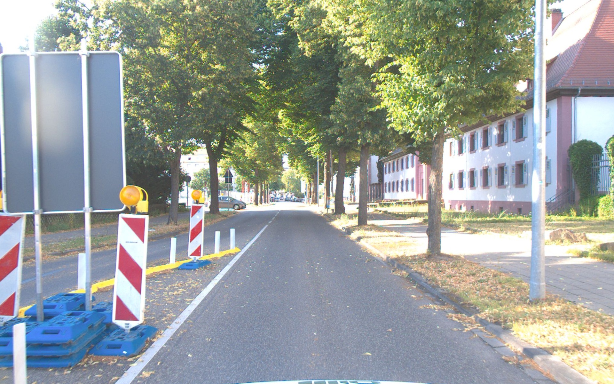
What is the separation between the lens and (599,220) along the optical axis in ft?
78.5

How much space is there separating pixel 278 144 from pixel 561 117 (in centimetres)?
4360

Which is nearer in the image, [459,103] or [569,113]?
[459,103]

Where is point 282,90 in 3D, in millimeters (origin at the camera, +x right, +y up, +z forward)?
(-1884, 6039, 33108)

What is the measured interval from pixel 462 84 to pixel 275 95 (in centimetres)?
2456

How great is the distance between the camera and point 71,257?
1309cm

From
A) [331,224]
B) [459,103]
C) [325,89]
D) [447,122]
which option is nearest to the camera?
[459,103]

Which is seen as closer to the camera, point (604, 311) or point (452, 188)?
point (604, 311)

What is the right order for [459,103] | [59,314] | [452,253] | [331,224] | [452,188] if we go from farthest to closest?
[452,188], [331,224], [452,253], [459,103], [59,314]

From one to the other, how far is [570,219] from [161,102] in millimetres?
19228

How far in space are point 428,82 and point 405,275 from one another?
3.90 m

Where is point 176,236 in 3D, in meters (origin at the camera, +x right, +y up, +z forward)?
(-5.40, -1.81, 20.56)

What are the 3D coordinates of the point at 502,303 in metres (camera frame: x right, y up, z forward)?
(2.58, -1.48, 7.00)

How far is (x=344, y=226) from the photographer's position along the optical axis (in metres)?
24.0

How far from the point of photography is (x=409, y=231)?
64.7ft

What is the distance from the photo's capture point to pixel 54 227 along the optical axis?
19599mm

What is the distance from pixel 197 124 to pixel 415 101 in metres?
12.7

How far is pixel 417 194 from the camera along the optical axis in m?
64.6

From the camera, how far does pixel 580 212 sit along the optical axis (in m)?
26.5

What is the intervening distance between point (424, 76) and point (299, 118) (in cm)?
2866

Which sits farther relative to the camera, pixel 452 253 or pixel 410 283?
pixel 452 253

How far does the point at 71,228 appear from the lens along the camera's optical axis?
2048 cm

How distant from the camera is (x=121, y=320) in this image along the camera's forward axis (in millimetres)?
5254
